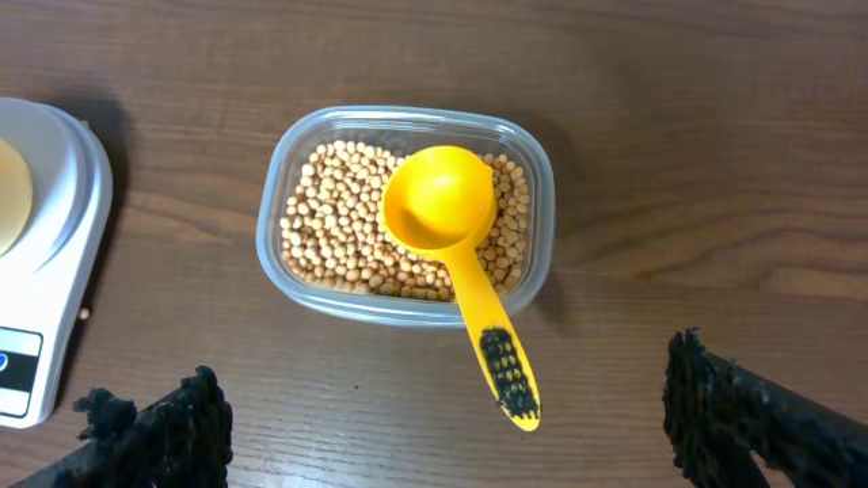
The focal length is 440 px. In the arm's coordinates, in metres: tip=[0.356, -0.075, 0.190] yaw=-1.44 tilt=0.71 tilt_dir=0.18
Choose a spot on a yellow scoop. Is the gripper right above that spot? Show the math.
Yellow scoop: at (438, 198)
Spot straight below the gripper: (442, 381)
Offset right in the image ≈ -0.001 m
Offset up in the image ≈ 0.106 m
Image right, in the arm's axes = (cos(yaw), sin(yaw)) = (cos(-1.44), sin(-1.44)) = (0.130, -0.991)
Image up, in the arm's axes = (-sin(yaw), cos(yaw)) = (0.991, 0.130)
Move = offset right · image right + offset up · image up = -0.001 · (0.130, -0.991) + 0.106 · (0.991, 0.130) = (0.105, 0.015) m
Goal = tip + move = (0.356, -0.075) + (0.105, 0.015) = (0.461, -0.060) m
Length of the move = √(0.105² + 0.015²) = 0.106 m
Lined up (within 0.02 m)? 0.106 ≥ 0.02, so no
